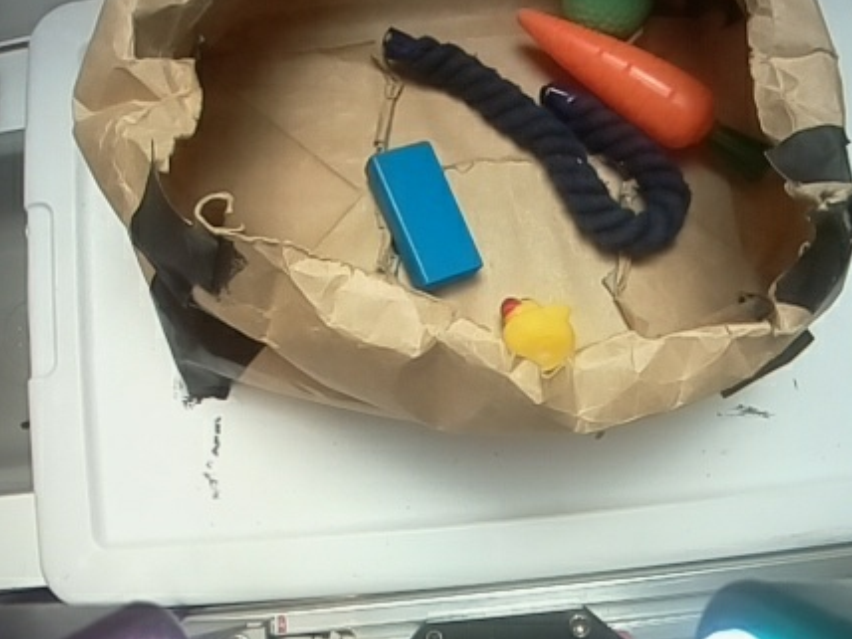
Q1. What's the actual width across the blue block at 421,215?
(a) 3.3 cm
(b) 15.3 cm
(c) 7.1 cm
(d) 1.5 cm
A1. a

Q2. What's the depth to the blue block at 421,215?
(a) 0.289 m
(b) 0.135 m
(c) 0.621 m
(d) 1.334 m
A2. a

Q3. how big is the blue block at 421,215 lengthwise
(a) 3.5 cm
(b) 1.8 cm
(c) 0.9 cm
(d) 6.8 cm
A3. d

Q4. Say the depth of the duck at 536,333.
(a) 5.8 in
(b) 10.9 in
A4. b

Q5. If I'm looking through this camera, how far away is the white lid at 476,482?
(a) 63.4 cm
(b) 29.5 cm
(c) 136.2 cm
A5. b

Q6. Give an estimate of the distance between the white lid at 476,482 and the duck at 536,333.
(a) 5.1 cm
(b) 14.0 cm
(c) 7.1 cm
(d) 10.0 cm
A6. c

